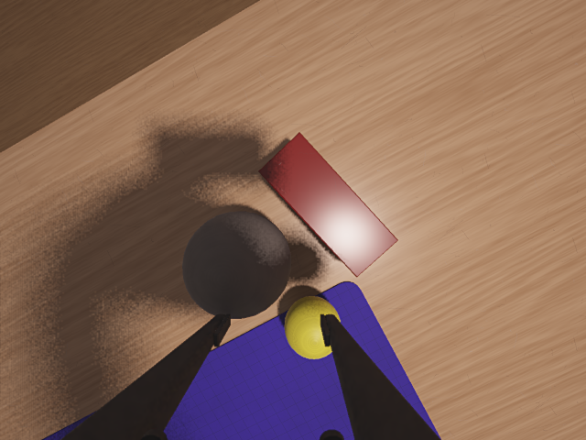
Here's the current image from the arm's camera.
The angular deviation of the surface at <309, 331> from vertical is 68 deg.
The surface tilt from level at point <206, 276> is 15 deg.
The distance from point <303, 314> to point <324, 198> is 8 cm.
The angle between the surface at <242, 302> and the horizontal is 29 deg.
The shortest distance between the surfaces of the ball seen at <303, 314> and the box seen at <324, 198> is 3 cm.
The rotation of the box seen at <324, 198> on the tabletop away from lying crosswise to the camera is 47 deg.
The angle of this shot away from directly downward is 4 deg.
